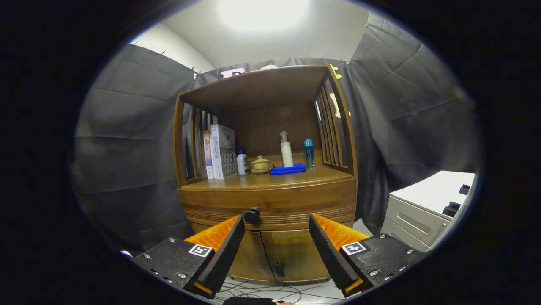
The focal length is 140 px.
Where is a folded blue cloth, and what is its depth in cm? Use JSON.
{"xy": [288, 169], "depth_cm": 52.3}
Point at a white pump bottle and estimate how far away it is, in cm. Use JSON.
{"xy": [287, 151], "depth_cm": 60.2}
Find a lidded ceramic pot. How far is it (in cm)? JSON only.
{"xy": [261, 164], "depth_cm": 57.7}
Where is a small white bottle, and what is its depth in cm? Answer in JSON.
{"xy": [242, 163], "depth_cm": 58.0}
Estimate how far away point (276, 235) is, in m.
0.331
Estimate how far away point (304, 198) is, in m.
0.325
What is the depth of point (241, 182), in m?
0.436
